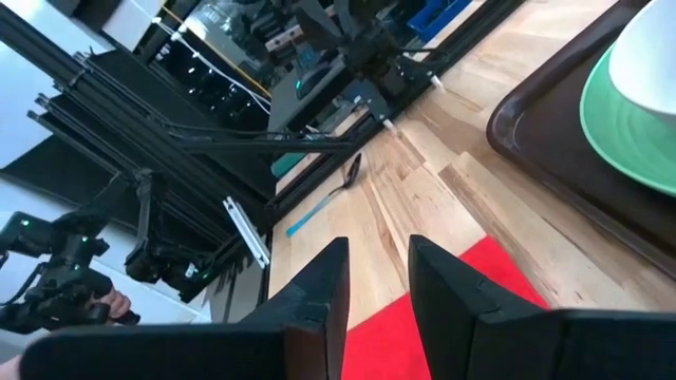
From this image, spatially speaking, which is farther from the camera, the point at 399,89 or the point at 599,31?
the point at 399,89

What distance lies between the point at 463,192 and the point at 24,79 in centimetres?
314.3

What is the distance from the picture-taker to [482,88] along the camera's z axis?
1.592 ft

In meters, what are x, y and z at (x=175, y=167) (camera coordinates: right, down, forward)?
(-0.299, -0.042, 0.608)

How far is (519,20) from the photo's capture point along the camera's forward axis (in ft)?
1.736

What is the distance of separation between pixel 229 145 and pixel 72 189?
7.838 feet

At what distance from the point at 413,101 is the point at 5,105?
2873 millimetres

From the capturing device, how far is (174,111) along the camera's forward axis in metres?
2.849

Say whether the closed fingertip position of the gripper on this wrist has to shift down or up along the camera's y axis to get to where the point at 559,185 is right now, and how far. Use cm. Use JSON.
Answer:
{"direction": "up", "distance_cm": 2.3}

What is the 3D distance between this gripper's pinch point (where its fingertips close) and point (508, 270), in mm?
213

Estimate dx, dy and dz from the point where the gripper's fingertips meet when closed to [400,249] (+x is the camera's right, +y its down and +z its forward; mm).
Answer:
(55, 49, 282)

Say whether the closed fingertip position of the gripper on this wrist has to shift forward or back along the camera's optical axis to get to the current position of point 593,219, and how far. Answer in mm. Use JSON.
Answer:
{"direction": "forward", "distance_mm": 132}

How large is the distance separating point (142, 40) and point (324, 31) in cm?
332.7

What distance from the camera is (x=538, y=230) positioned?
0.287 m

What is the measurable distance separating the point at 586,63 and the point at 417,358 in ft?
1.144

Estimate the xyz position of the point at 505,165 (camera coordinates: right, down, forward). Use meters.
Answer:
(0.170, -0.027, 0.360)

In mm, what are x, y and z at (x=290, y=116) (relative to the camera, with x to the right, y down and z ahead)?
(-148, -208, 962)

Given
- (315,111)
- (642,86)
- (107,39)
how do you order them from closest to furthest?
(642,86) < (315,111) < (107,39)

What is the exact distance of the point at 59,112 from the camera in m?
2.208

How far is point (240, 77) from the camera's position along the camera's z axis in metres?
3.162

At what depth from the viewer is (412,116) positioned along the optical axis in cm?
57.8

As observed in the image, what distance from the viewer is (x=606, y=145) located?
250 millimetres

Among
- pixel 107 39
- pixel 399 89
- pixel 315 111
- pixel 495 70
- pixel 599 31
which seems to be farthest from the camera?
pixel 107 39

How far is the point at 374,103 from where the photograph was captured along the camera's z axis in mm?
658

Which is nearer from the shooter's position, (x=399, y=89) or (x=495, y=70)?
(x=495, y=70)

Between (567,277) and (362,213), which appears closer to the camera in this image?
(567,277)

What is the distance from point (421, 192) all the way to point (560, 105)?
17.4 centimetres
